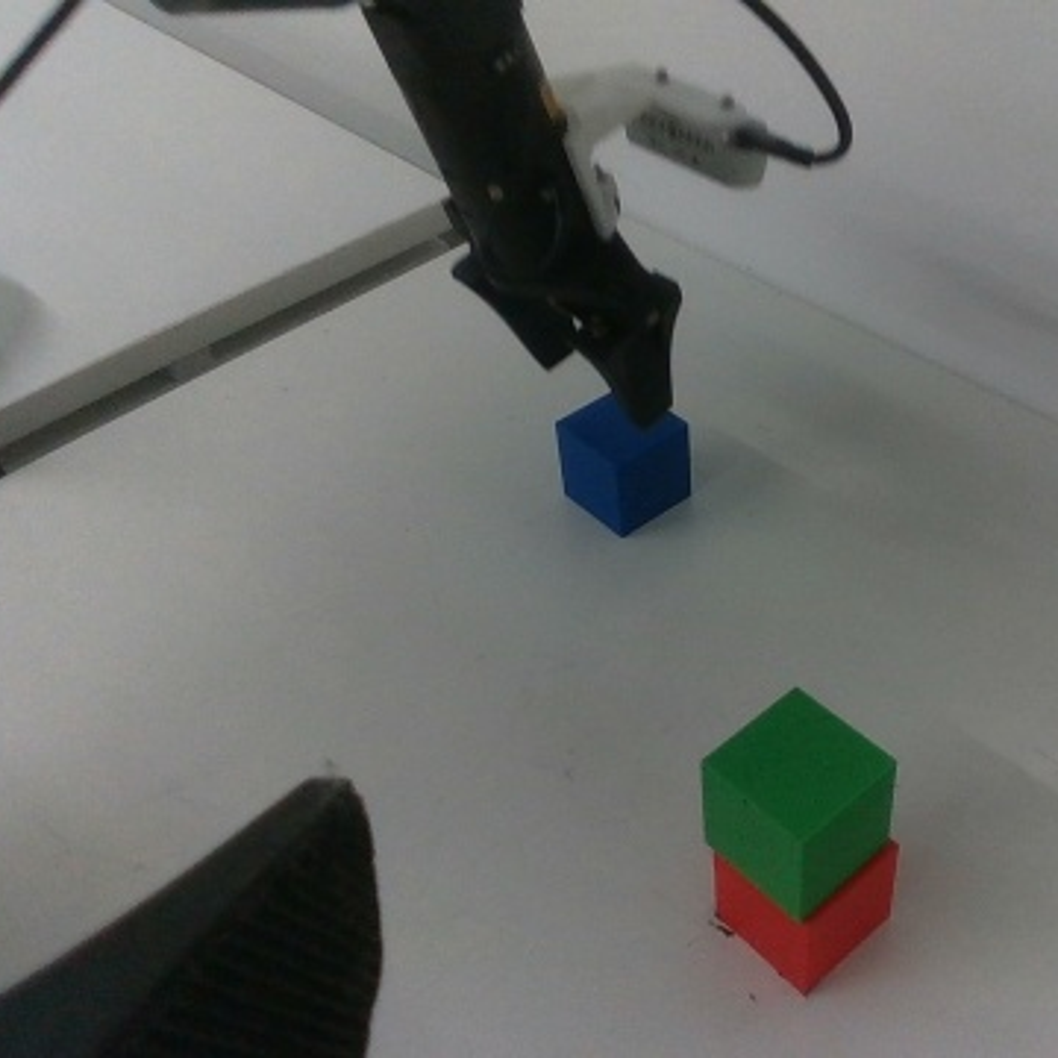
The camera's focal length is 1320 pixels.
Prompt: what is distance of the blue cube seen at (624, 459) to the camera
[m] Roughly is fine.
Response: 0.66 meters

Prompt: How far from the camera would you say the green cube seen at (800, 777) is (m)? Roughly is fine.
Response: 0.46 meters

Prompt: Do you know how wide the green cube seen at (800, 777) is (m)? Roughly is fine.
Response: 0.07 meters

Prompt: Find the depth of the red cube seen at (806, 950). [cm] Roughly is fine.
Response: 49 centimeters

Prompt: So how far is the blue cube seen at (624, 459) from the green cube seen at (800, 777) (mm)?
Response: 246 millimeters

